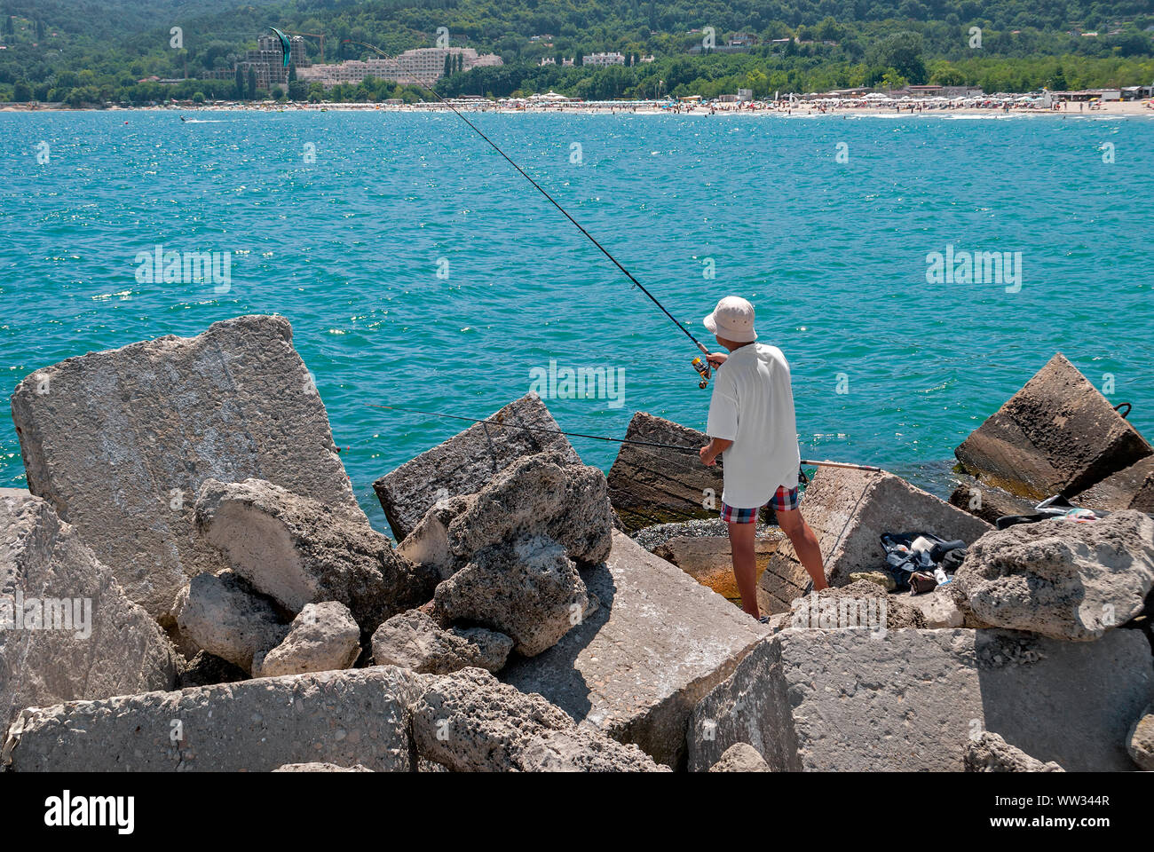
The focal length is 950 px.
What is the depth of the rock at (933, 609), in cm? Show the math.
Edges: (897, 597), (978, 624)
True size ≈ 37.4 cm
Apparent size = √((978 - 897)² + (624 - 597)²) = 85 px
Depth = focal length · true size / apparent size = 950 · 37.4 / 85 = 418.0 cm
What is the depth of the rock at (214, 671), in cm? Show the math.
Edges: (179, 685), (251, 677)
True size ≈ 32.2 cm
Apparent size = √((251 - 179)² + (685 - 677)²) = 72 px
Depth = focal length · true size / apparent size = 950 · 32.2 / 72 = 424.9 cm
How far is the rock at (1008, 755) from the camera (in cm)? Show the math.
Edges: (965, 767), (1065, 770)
True size ≈ 30.2 cm
Apparent size = √((1065 - 965)² + (770 - 767)²) = 100 px
Depth = focal length · true size / apparent size = 950 · 30.2 / 100 = 286.9 cm
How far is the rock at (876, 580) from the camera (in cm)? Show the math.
Edges: (849, 574), (896, 586)
True size ≈ 27.0 cm
Apparent size = √((896 - 849)² + (586 - 574)²) = 49 px
Depth = focal length · true size / apparent size = 950 · 27.0 / 49 = 523.5 cm
